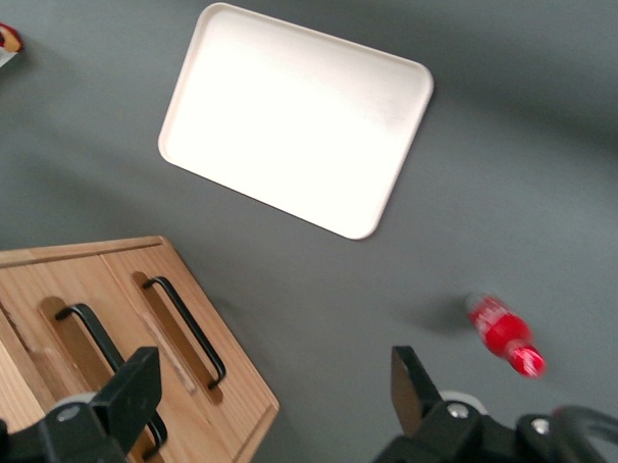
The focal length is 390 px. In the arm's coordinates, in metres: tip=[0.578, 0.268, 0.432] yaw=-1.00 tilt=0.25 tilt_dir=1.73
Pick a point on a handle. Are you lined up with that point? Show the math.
Handle: at (161, 279)
Where the gripper would land: (361, 244)
Gap right in the image ≈ -0.259 m
Gap up in the image ≈ -0.037 m
Image right, in the arm's axes = (cos(yaw), sin(yaw)) = (cos(-1.00), sin(-1.00)) = (0.540, -0.841)
Image up, in the arm's axes = (-sin(yaw), cos(yaw)) = (0.841, 0.540)
Move = gap right × image right + gap up × image up = -0.259 × (0.540, -0.841) + (-0.037) × (0.841, 0.540) = (-0.171, 0.198) m
Target = tip + move = (0.578, 0.268) + (-0.171, 0.198) = (0.407, 0.466) m
Length of the move = √((-0.171)² + 0.198²) = 0.262 m
Lined up (within 0.02 m)? 0.262 ≥ 0.02, so no
